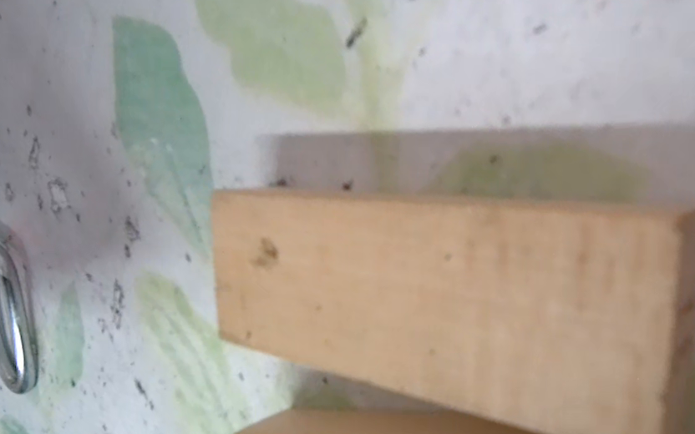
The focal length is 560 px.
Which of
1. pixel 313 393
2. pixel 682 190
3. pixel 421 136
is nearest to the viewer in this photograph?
pixel 682 190

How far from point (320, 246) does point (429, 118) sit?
2.4 cm

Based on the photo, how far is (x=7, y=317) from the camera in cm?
20.9

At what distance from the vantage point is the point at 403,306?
73 millimetres

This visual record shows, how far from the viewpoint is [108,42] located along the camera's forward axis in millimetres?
147

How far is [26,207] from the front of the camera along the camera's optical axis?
189mm

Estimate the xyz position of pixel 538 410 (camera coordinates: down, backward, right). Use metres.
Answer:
(0.021, -0.060, 0.022)

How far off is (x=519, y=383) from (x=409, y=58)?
49 millimetres

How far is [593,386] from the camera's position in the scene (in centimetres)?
5.6

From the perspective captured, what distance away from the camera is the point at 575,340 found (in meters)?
0.06

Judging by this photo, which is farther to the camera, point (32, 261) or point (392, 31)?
point (32, 261)

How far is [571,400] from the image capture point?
2.26 inches

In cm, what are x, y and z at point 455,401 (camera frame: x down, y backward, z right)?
(2.2, -6.8, 1.4)

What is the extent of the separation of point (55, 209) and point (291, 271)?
0.374 ft

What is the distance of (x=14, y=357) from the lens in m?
0.21

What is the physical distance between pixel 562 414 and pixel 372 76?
5.7cm

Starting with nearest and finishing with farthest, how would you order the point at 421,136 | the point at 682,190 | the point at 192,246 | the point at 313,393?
the point at 682,190, the point at 421,136, the point at 313,393, the point at 192,246

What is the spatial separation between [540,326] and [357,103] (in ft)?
0.16

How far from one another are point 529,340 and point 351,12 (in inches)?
2.30

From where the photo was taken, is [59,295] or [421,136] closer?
[421,136]

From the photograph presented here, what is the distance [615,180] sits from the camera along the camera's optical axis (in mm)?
67

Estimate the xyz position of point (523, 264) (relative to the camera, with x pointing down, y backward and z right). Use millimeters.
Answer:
(5, -61, 20)
